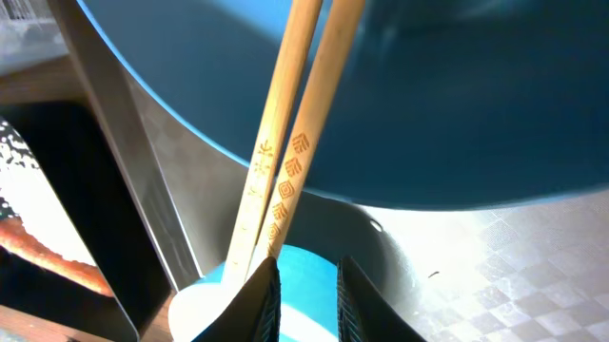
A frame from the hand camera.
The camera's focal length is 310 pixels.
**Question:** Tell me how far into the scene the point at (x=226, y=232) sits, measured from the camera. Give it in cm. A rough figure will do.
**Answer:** 19cm.

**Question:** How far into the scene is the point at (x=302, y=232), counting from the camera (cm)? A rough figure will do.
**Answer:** 17cm.

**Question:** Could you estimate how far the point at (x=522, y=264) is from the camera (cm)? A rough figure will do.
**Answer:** 13cm.

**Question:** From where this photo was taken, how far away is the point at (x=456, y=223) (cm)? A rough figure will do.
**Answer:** 13cm.

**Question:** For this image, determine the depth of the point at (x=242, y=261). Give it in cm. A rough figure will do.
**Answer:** 10cm.

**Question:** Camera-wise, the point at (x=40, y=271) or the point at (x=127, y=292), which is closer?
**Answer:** The point at (x=127, y=292).

